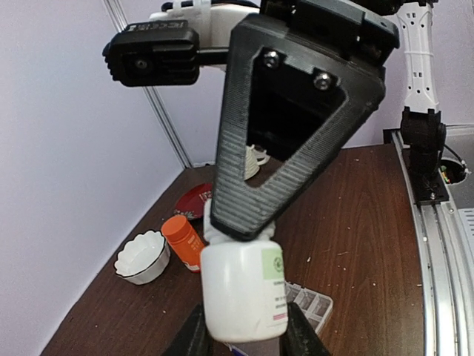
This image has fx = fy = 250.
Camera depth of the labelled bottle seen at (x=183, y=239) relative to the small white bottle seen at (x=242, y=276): farther.
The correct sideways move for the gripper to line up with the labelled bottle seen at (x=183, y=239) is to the left.
